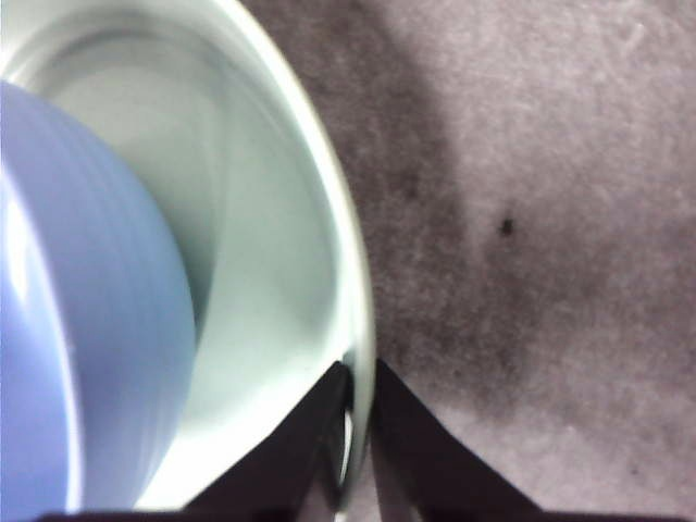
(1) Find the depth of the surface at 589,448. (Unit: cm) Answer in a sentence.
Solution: The surface at 589,448 appears at a camera distance of 11.0 cm.
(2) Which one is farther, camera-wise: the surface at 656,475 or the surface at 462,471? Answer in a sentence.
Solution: Out of the surface at 656,475 and the surface at 462,471, the one further from the camera is the surface at 656,475.
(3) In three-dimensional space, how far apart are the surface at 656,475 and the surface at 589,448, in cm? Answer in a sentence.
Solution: The 3D distance between the surface at 656,475 and the surface at 589,448 comes to 1.4 cm.
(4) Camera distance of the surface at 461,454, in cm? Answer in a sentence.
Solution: From where the picture was taken, the surface at 461,454 is about 7.9 cm away.
